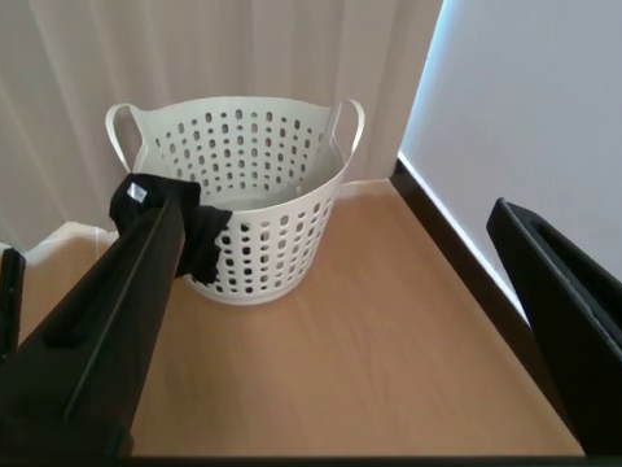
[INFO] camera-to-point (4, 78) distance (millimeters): 777
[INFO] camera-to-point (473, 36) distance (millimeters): 861
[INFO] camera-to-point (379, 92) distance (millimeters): 1036
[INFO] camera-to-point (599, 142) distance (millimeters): 664
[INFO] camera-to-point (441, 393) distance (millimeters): 857
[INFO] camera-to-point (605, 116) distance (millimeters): 645
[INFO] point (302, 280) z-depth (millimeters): 1024
